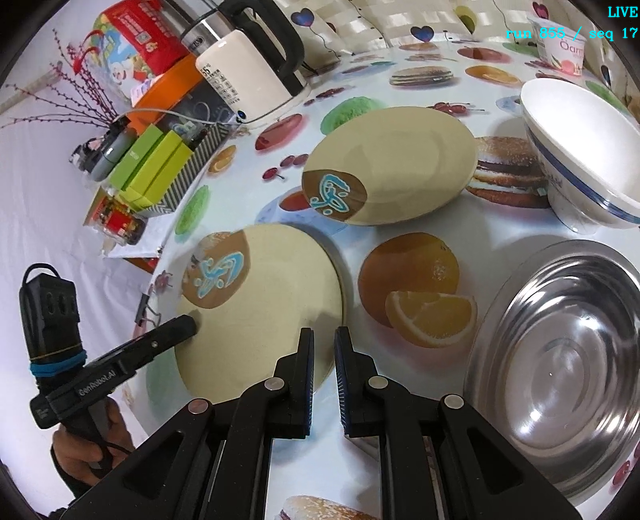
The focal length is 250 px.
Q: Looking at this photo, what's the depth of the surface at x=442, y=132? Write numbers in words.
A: Sixteen centimetres.
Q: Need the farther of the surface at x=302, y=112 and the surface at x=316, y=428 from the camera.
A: The surface at x=302, y=112.
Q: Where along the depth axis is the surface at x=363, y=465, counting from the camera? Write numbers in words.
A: Eleven centimetres.
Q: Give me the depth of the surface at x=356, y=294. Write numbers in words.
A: Sixteen centimetres.
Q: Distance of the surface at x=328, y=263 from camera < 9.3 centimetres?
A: No.
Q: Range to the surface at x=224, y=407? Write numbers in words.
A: Seven centimetres.
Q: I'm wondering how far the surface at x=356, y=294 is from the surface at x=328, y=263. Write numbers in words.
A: Three centimetres.
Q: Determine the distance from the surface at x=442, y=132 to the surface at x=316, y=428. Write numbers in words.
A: Twenty-four centimetres.
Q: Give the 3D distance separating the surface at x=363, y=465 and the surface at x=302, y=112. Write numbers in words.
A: Forty-one centimetres.
